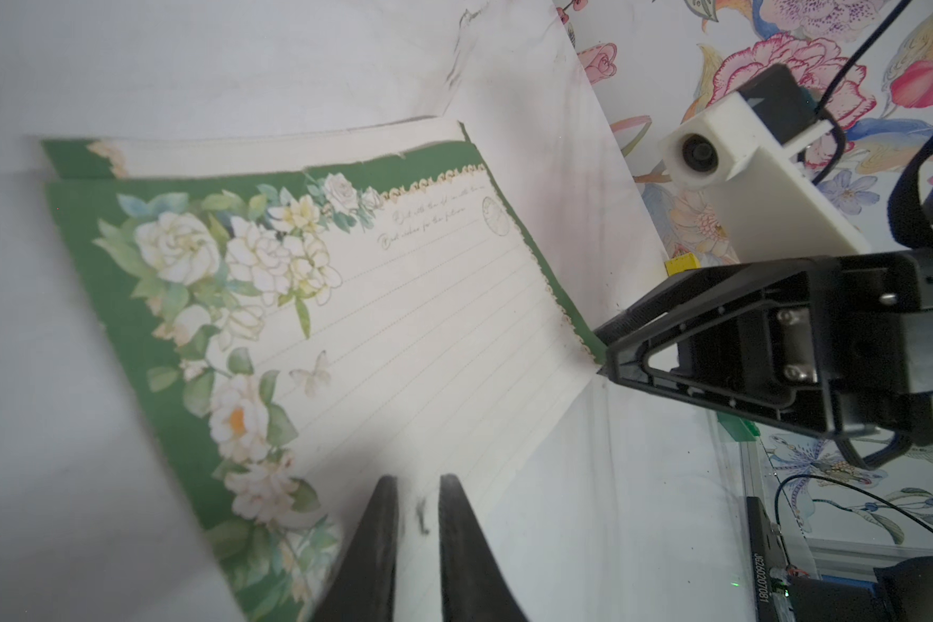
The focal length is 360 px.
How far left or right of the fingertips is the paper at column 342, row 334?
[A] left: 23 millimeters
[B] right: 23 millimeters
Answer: A
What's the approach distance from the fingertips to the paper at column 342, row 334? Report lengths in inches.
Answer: 1.0 inches.
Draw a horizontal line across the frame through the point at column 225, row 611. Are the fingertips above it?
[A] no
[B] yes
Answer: B
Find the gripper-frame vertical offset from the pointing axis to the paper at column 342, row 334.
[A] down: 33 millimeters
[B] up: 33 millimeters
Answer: B
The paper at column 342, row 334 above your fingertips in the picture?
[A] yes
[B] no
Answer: A
